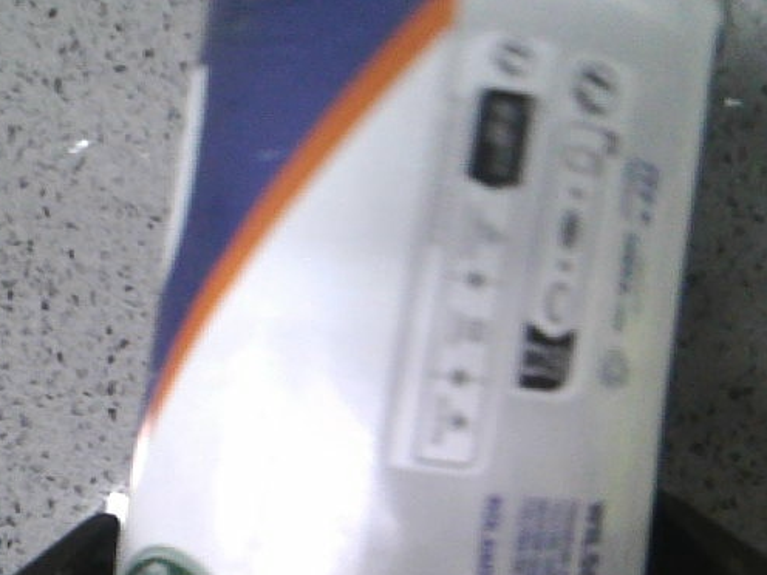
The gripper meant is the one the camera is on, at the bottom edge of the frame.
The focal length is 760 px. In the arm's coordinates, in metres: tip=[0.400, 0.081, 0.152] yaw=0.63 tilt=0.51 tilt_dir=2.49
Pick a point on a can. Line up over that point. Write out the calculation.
Can: pixel (421, 384)
Going straight down, the gripper lands at: (387, 560)
Gap right in the image ~ 0.011 m
Gap up in the image ~ 0.023 m
Image right, in the arm's axes = (cos(yaw), sin(yaw)) = (cos(0.63), sin(0.63)) = (0.808, 0.589)
Image up, in the arm's axes = (-sin(yaw), cos(yaw)) = (-0.589, 0.808)
Move = gap right * image right + gap up * image up = 0.011 * (0.808, 0.589) + 0.023 * (-0.589, 0.808) = (-0.005, 0.025) m
Target = tip + move = (0.400, 0.081) + (-0.005, 0.025) = (0.395, 0.106) m
Distance to move = sqrt((-0.005)**2 + 0.025**2) = 0.025 m
Lined up before the move (within 0.02 m)? 0.025 >= 0.02, so no
